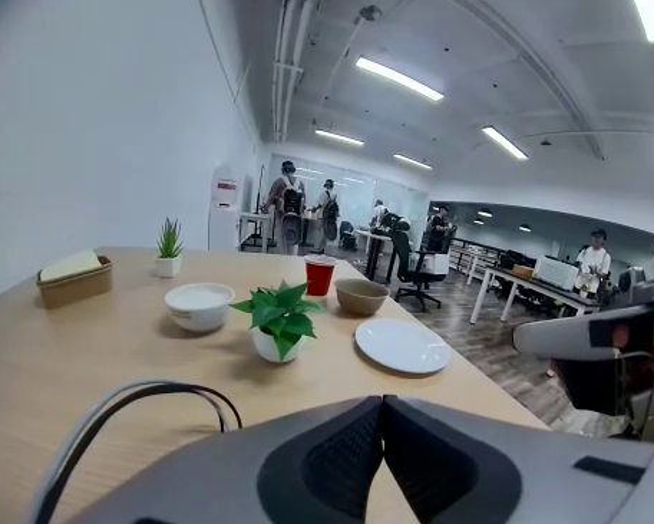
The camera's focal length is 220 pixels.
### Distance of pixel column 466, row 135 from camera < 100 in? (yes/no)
No.

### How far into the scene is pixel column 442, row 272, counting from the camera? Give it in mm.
About 2396 mm from the camera.

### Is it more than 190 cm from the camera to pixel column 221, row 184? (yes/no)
Yes.

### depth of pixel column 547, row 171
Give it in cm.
Estimated at 296.8 cm.

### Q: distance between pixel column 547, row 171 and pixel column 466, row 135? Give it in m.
Just about 2.034 m.

